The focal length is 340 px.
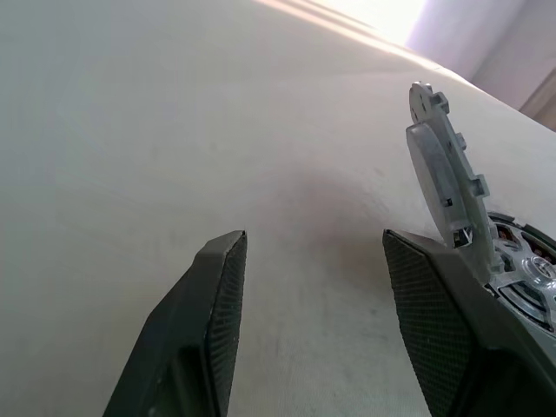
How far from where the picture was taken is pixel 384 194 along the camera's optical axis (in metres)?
0.25

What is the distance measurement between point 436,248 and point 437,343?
0.073ft

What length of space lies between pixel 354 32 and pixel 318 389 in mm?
609

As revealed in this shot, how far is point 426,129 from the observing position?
0.16m

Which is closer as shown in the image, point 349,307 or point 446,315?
point 446,315

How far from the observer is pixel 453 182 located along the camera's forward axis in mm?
143

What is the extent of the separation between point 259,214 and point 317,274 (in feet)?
0.15

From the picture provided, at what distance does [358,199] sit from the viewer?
0.774 feet

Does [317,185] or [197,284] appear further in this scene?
[317,185]

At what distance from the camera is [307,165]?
0.25m

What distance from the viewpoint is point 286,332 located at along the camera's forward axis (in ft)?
0.48

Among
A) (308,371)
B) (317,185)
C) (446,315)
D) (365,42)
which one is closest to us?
(446,315)

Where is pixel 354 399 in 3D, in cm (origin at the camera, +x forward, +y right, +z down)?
(13.4, 2.9, 7.5)

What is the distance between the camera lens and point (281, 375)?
132 millimetres

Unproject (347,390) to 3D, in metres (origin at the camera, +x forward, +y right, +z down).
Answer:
(0.136, 0.027, 0.072)

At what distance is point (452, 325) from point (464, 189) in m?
0.09

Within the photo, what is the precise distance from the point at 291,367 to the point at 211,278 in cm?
8.4

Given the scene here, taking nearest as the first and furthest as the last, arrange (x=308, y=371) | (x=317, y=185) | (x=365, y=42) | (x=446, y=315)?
(x=446, y=315) → (x=308, y=371) → (x=317, y=185) → (x=365, y=42)

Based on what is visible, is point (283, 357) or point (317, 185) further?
point (317, 185)

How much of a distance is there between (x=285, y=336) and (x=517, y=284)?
0.386ft

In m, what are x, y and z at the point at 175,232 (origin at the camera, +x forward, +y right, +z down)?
(0.165, -0.051, 0.010)

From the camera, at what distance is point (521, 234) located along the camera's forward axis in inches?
7.79

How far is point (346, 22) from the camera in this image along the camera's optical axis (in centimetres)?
62.4
